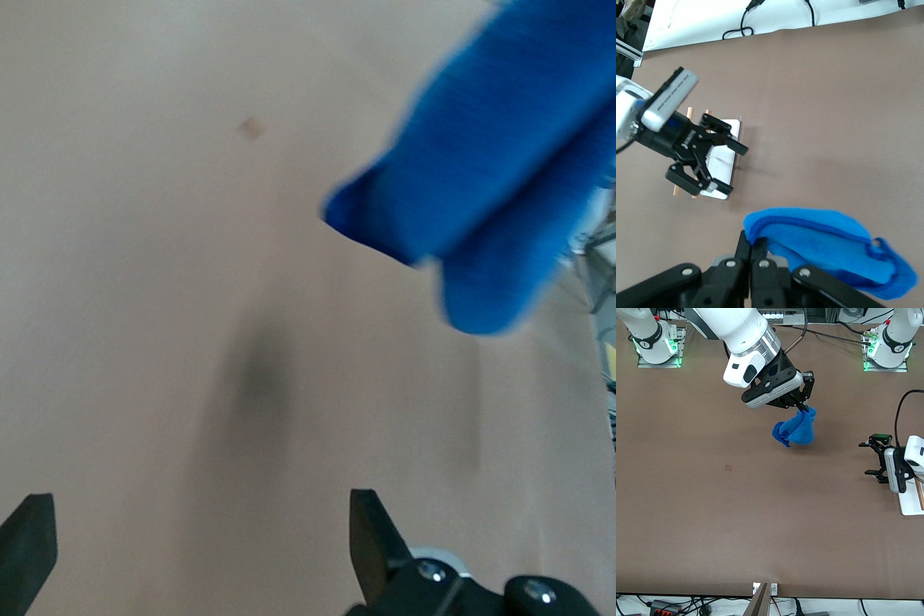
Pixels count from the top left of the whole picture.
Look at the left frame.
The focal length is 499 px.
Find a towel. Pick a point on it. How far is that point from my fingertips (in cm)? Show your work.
Where the fingertips would meet: at (204, 501), depth ≈ 16.4 cm
Towel: at (502, 205), depth ≈ 27.2 cm
Ahead = object depth − fingertip depth = 27.2 − 16.4 = 10.8 cm
Right of the fingertips ≈ 15.7 cm
Down from the fingertips ≈ -12.2 cm
Straight-line distance = √(ahead² + right² + down²) = √(10.8² + 15.7² + (-12.2)²) = 22.6 cm
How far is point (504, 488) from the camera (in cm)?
58.4
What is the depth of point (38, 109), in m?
0.431
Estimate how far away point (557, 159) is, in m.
0.251
